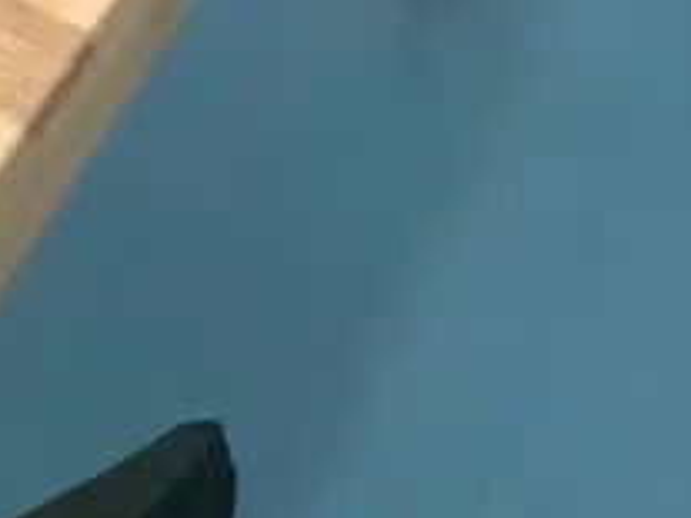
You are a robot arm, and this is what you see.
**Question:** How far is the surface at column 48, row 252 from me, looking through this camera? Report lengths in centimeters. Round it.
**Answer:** 31 cm

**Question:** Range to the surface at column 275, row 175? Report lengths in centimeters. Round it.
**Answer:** 32 cm

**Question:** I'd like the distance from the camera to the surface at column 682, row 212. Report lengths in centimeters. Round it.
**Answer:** 32 cm

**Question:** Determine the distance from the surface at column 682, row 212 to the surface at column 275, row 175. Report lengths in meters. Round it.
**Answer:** 0.12 m

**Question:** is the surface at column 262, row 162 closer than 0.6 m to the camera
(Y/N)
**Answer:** Y

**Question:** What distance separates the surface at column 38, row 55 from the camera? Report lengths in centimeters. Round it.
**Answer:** 13 cm

